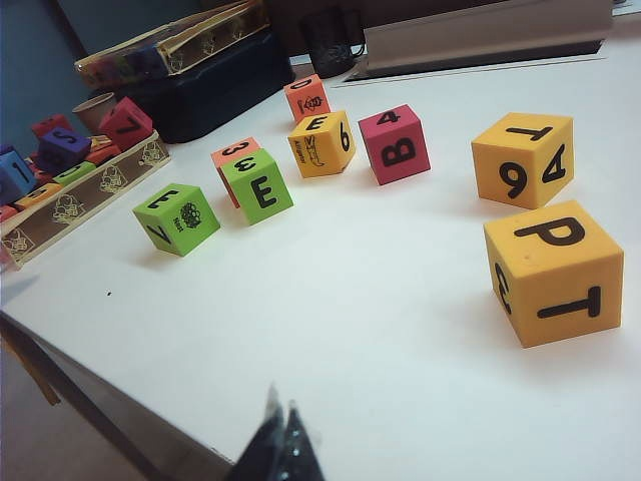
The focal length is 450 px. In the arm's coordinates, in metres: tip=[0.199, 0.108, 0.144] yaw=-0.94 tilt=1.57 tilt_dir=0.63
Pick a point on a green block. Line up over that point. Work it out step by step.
Green block: pixel (176, 217)
Where the gripper would land: below the picture
Offset right in the picture ~ -0.171 m
Offset up in the picture ~ 0.314 m
Picture right, in the arm's axes = (cos(yaw), sin(yaw)) = (cos(-0.94), sin(-0.94)) = (0.590, -0.808)
Picture up, in the arm's axes = (-sin(yaw), cos(yaw)) = (0.808, 0.590)
Move = offset right * picture right + offset up * picture up = -0.171 * (0.590, -0.808) + 0.314 * (0.808, 0.590) = (0.153, 0.323) m
Goal = tip + move = (0.199, 0.108) + (0.153, 0.323) = (0.352, 0.431) m
Distance to move = sqrt(0.153**2 + 0.323**2) = 0.357 m
Lined up before the move (within 0.02 m)? 0.357 >= 0.02, so no
